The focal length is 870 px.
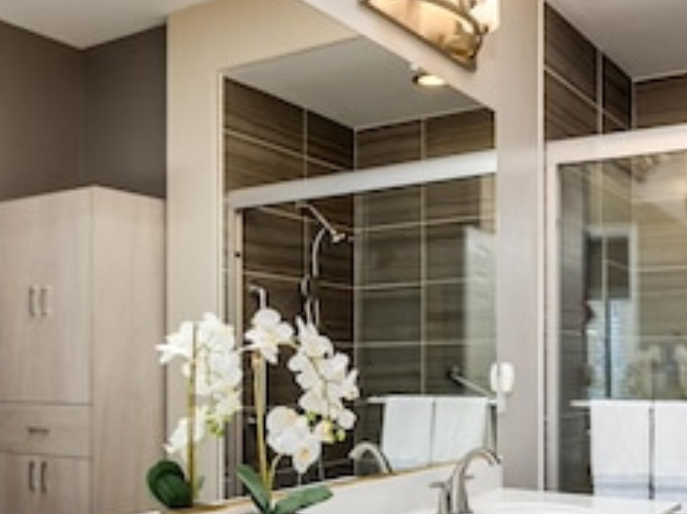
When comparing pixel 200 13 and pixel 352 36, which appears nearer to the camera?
pixel 200 13

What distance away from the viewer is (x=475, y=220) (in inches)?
101

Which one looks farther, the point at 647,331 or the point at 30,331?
the point at 647,331

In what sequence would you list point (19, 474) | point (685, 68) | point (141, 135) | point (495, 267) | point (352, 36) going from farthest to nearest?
point (685, 68), point (495, 267), point (352, 36), point (141, 135), point (19, 474)

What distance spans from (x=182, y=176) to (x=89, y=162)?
222 mm

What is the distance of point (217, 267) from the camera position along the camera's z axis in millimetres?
1720

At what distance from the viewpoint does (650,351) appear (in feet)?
10.0

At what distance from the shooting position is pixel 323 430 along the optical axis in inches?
71.1

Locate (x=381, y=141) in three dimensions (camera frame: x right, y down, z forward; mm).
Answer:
(103, -288, 2251)

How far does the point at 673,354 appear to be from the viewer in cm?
304

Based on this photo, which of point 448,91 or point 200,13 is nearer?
point 200,13

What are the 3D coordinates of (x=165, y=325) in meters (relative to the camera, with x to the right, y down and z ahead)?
(-0.32, 0.13, 1.61)

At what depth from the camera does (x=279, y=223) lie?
192 cm

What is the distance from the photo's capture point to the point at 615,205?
3080 mm

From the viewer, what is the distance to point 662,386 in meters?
2.97

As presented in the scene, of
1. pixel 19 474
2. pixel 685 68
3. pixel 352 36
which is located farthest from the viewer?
pixel 685 68

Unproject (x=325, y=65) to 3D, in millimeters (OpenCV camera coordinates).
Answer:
(-34, -438, 2081)

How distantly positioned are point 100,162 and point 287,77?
1.94 feet

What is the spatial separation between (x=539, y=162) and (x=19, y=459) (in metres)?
2.07

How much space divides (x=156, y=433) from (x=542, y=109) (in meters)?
1.91

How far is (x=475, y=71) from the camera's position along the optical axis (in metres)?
2.60

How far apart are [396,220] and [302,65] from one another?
1.59ft

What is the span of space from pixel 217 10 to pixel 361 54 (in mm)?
504
